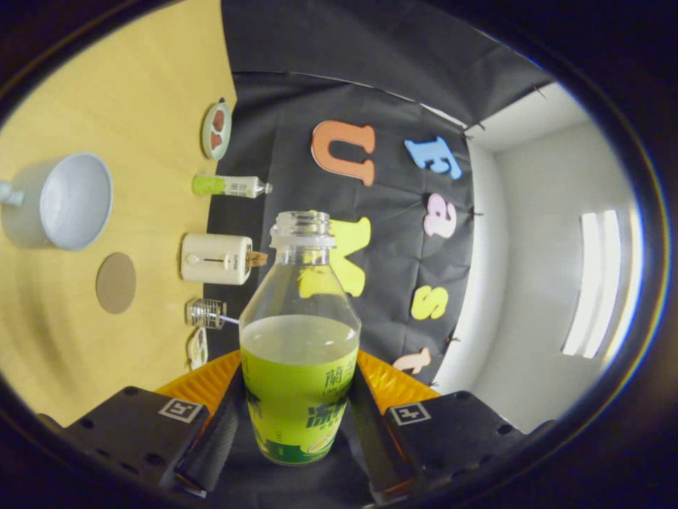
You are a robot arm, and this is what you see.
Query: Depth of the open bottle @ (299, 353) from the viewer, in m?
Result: 0.085 m
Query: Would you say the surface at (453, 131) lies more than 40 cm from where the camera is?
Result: Yep
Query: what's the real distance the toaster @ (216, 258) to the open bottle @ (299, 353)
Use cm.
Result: 49.5 cm
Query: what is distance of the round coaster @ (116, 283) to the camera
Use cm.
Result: 25.1 cm
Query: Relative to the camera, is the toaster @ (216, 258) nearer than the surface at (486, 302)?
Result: Yep
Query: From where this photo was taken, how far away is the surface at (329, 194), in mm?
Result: 873 mm
